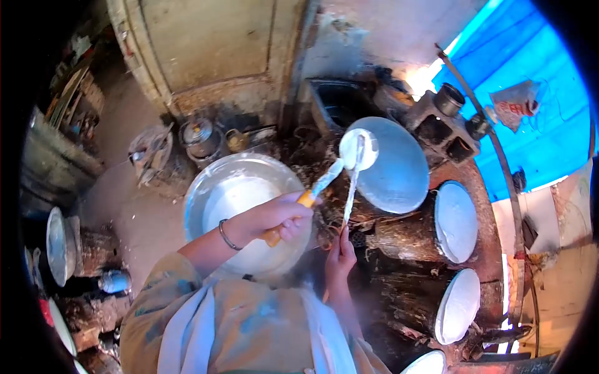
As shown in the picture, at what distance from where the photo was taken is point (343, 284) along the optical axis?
0.407m

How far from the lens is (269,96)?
1.043 metres

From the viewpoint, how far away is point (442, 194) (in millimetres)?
663

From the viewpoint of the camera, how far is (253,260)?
0.766 meters

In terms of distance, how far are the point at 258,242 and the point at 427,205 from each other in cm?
73.2

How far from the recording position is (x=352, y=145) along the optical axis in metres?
0.421

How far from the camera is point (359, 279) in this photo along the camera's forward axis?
50.28 inches

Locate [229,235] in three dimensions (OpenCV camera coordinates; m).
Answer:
(-0.139, 0.061, 0.296)

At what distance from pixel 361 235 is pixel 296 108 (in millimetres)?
945

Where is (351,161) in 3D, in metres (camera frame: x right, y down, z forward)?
(0.087, -0.085, 0.421)

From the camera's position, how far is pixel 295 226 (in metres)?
0.311

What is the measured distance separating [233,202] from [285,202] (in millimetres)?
556

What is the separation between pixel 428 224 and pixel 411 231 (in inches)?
4.84

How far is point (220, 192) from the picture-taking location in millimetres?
766

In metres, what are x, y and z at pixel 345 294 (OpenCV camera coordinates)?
(0.075, 0.222, 0.403)

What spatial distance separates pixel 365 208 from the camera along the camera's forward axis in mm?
629

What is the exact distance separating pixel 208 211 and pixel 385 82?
117.7 centimetres

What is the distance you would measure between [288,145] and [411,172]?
0.934 metres
